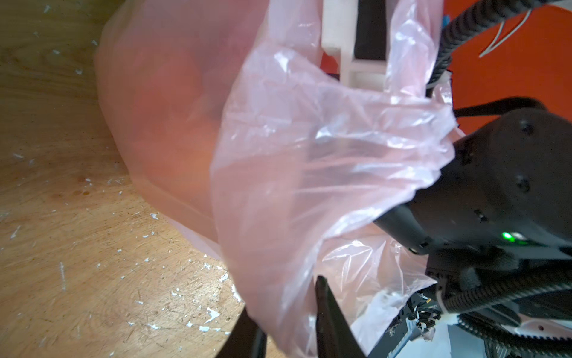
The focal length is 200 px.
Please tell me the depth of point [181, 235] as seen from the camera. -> Approx. 20.8 centimeters.
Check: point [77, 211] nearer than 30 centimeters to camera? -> Yes.
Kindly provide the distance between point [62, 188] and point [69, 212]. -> Approx. 1.9 centimeters.
